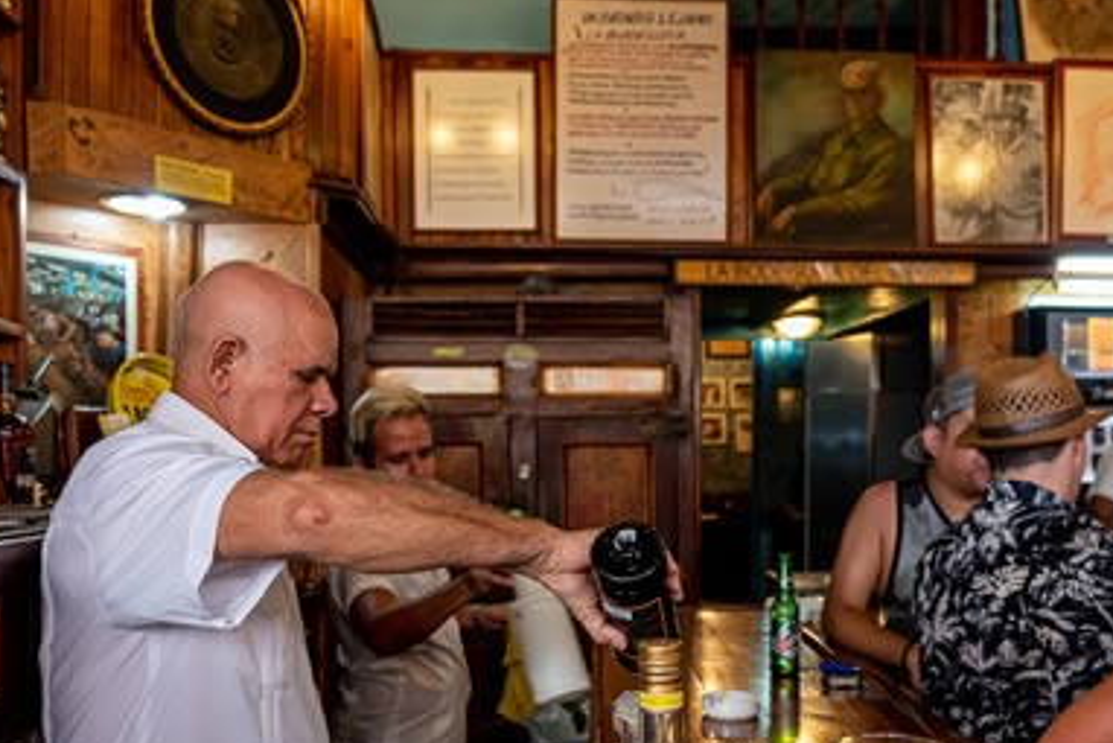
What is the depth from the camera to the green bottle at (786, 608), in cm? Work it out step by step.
Edge pixels: (784, 552), (783, 679)
True span across the line of sight ≈ 27.3 cm
Span in the image = sqrt((784 - 783)^2 + (679 - 552)^2) = 127 px
Focal length ≈ 1070 px
Depth = focal length * true span / span in the image = 1070 * 27.3 / 127 = 230.0 cm
